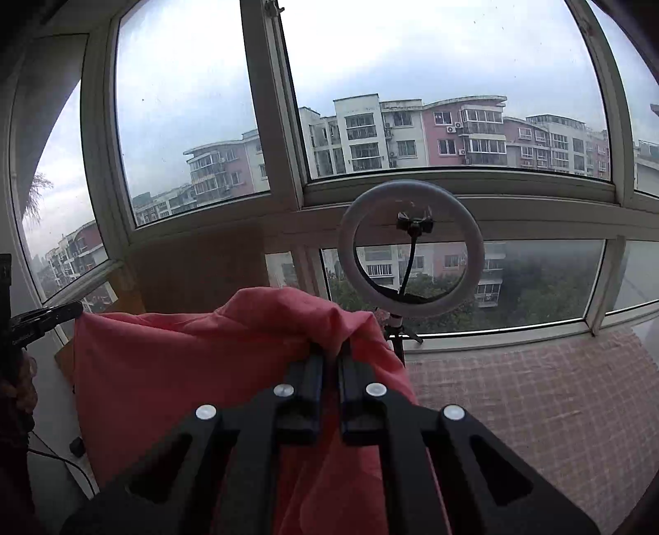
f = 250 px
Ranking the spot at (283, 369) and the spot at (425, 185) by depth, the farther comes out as the spot at (425, 185).
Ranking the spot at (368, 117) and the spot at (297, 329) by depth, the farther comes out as the spot at (368, 117).
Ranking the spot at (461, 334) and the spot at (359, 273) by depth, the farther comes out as the spot at (461, 334).
